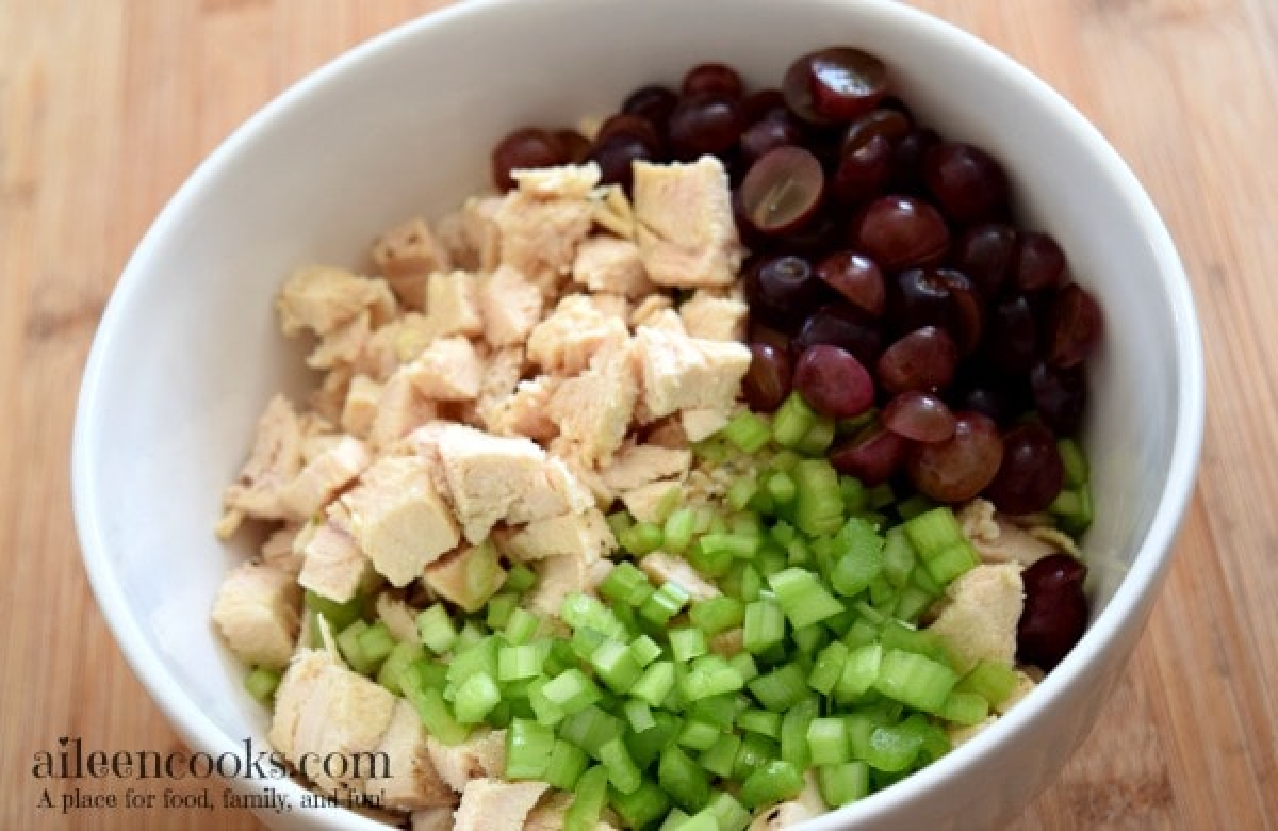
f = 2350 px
Does a 0.02 meters opening suffice to grasp the chopped green celery located at [804, 597] across its width? Return a boolean. true
Is the breadth of the chicken chunk located at [329, 717] smaller than 0.01 meters? Return a boolean. false
Estimate the camera's range to the chicken chunk located at [329, 717]. A rough figure will do. Answer in a sentence. I'd estimate 0.45 meters.
How far is the chopped green celery located at [804, 597] from the chicken chunk located at [329, 717]? A rough figure will do. Tell me briefly. Somewhere around 0.09 meters.
If you measured the halved grape located at [1051, 610] with a tape, what would you get along its longest side? A rough figure will do. Answer in a sentence. It measures roughly 0.02 meters.
